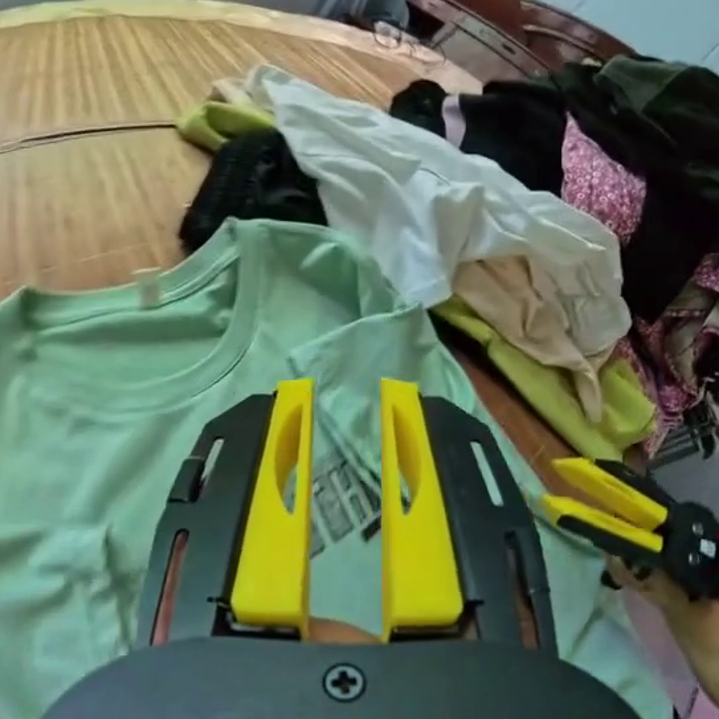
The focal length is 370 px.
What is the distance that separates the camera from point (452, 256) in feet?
1.191

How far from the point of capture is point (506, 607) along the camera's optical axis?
0.058 m

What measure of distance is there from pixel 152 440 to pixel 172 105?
0.432 metres

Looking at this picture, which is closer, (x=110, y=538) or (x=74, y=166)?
(x=110, y=538)

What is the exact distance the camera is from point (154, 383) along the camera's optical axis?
217mm

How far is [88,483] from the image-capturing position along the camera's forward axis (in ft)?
0.551

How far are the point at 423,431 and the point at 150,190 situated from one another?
0.341m

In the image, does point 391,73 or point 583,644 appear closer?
point 583,644

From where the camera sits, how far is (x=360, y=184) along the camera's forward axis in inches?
13.36

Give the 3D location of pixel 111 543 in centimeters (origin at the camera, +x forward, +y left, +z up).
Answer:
(15.9, 13.5, -9.8)

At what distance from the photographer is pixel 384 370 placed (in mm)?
302

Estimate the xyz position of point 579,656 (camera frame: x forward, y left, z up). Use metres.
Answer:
(0.249, -0.217, -0.276)

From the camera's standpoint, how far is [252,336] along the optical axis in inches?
10.40

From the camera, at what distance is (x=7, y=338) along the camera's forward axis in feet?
0.564

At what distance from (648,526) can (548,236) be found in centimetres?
28.9

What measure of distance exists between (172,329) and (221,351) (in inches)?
1.50

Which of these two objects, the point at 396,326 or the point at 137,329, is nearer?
the point at 137,329

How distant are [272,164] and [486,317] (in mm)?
270

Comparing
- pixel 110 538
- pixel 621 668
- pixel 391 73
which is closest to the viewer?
pixel 110 538

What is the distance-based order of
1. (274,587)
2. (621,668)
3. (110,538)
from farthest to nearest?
(621,668), (110,538), (274,587)

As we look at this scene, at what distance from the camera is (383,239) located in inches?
13.28

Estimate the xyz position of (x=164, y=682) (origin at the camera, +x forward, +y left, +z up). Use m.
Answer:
(0.038, 0.029, -0.048)

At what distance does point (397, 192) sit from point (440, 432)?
0.999 ft
